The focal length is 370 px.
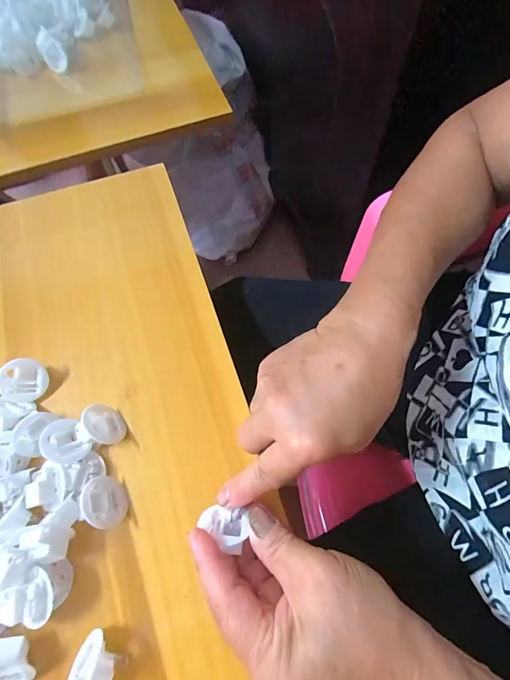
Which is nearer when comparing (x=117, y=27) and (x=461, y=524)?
(x=461, y=524)

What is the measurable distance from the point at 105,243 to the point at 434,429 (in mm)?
344

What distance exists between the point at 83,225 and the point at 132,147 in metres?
0.119

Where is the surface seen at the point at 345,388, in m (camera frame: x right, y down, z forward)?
(0.049, 0.026, 0.201)

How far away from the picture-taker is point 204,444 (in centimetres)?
27.5

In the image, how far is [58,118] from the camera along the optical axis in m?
0.424

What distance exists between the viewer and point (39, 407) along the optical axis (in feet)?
0.938

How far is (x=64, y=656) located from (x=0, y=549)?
74 mm

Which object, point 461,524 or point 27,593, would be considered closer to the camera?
point 27,593

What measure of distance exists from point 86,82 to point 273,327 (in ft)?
1.369

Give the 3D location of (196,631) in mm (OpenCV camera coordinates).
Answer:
(-36, 180, 229)

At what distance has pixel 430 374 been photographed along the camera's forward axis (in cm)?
32.9

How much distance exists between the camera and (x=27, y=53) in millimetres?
469

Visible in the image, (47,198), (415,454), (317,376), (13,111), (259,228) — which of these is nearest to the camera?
(317,376)

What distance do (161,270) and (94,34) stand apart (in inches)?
15.64

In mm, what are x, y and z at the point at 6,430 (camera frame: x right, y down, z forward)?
(-178, 64, 266)

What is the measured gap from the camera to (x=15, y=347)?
1.004ft

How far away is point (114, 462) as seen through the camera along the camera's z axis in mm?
266

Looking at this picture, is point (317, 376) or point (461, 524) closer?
point (317, 376)

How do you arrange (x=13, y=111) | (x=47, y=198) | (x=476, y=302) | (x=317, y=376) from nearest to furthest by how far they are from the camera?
1. (x=317, y=376)
2. (x=476, y=302)
3. (x=47, y=198)
4. (x=13, y=111)

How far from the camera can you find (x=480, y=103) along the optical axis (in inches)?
10.90

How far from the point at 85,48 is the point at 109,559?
1.958 feet

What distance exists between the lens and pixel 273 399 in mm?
210
